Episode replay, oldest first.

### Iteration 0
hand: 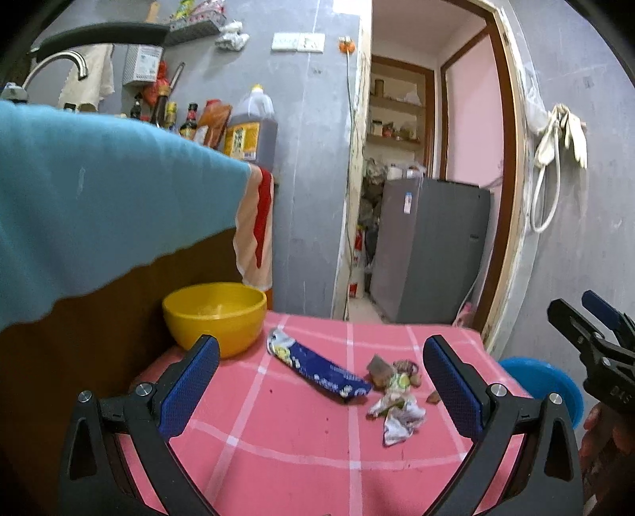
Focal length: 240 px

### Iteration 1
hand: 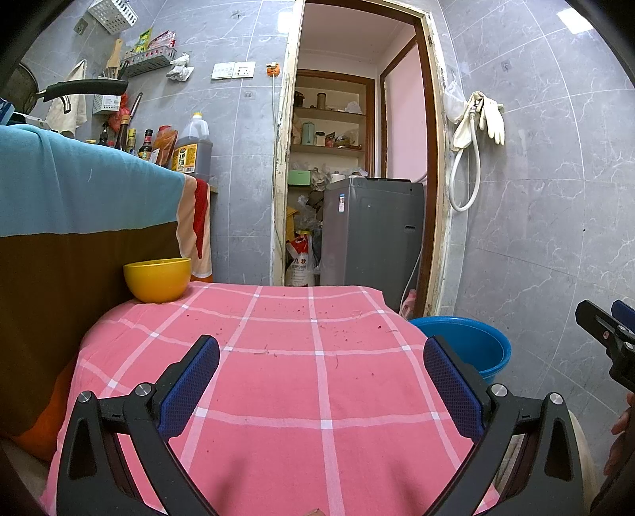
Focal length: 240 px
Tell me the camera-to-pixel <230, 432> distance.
14.1 cm.
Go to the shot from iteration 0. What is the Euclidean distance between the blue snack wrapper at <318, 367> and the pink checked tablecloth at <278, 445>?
10.5 cm.
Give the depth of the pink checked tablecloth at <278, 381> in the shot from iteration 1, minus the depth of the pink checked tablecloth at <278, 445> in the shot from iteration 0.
4.4 cm.
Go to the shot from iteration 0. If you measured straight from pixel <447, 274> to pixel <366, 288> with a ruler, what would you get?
64.9 cm.
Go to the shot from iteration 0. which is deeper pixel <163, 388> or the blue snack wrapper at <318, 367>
The blue snack wrapper at <318, 367>.
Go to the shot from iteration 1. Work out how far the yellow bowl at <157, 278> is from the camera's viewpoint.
30.9 cm.
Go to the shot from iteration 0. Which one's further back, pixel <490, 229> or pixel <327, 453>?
Pixel <490, 229>.
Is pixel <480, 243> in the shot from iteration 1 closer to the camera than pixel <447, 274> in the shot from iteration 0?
Yes.
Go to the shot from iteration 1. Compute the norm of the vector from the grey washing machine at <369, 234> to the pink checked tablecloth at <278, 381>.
110.8 cm.
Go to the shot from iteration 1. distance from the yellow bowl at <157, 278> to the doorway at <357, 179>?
105.6 cm.
